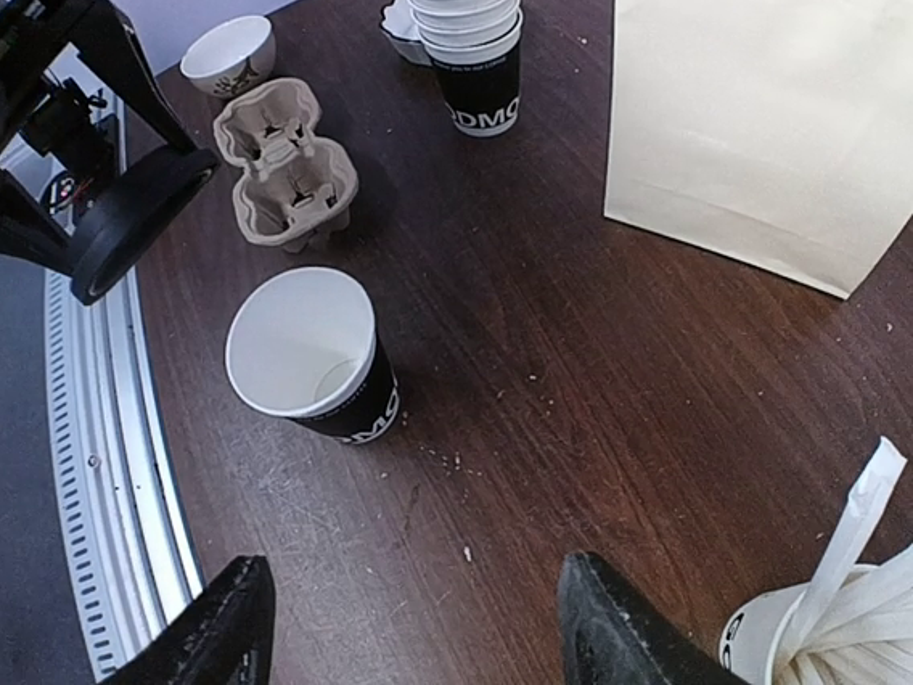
lens-to-cup near (307, 362) distance - 29.6 cm
required lateral move for the cup near (307, 362) - left
